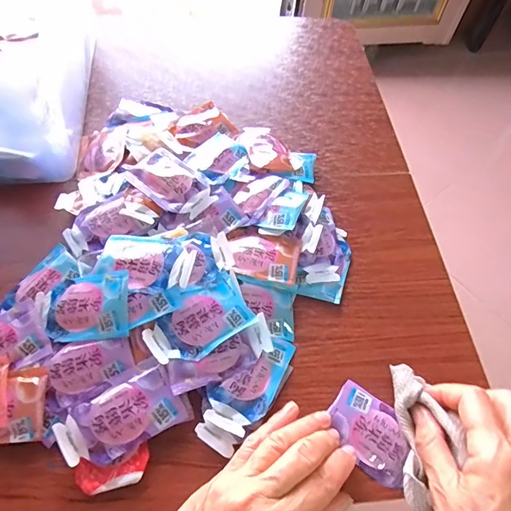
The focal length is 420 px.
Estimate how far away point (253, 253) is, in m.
0.340
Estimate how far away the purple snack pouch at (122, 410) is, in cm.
28.4
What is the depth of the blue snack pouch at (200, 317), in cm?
31.1
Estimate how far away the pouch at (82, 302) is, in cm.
31.2
